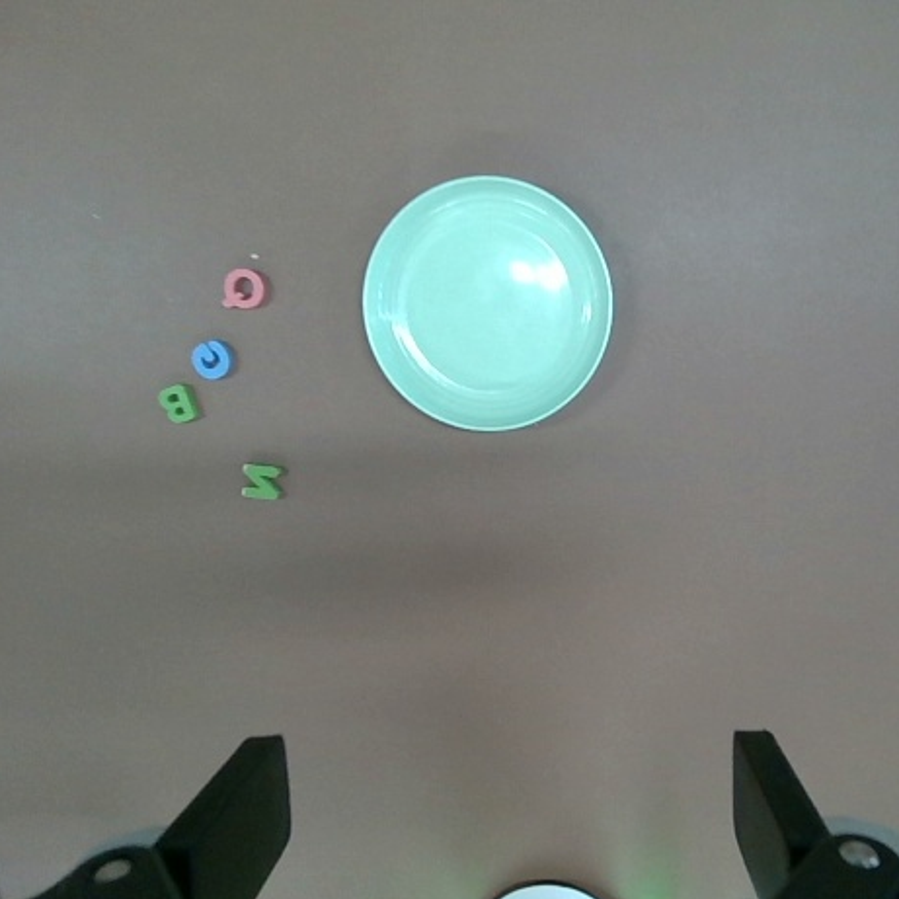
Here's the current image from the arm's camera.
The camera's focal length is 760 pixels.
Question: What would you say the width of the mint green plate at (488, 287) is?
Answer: 7.8 inches

